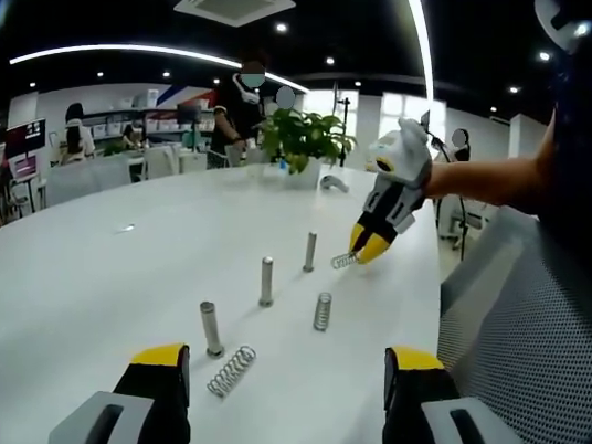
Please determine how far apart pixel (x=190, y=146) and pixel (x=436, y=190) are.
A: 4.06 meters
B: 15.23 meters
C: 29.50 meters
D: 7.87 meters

A

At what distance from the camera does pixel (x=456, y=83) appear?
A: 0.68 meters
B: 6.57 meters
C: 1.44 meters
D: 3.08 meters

D

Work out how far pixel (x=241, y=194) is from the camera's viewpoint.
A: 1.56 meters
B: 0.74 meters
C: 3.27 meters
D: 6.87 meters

B

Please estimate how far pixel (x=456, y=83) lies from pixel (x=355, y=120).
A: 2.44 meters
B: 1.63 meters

A

